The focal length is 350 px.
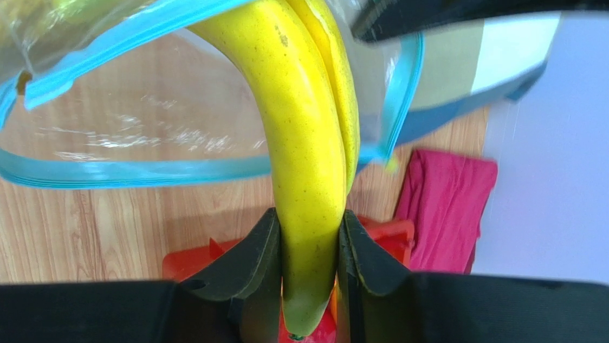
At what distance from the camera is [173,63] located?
0.287 meters

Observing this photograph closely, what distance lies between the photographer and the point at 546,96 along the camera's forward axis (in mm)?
557

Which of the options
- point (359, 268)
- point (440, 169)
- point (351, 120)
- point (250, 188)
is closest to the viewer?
point (359, 268)

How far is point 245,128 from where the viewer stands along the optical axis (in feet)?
1.120

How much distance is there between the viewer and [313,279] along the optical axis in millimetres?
126

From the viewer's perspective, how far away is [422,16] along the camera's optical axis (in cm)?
14.2

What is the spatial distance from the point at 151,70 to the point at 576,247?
2.128 feet

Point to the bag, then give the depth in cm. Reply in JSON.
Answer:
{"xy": [119, 115], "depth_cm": 27.2}

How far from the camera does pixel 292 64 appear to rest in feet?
0.339

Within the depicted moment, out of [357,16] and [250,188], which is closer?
[357,16]

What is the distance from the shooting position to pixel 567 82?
534 mm

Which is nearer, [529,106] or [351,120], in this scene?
[351,120]

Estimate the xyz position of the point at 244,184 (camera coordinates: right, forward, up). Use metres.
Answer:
(-0.061, 0.355, -0.013)

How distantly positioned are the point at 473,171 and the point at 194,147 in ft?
1.492

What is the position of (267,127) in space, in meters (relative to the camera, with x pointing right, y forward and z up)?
(-0.012, 0.112, 0.014)

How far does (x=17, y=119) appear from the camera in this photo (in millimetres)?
234

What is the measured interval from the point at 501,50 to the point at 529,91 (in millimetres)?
303
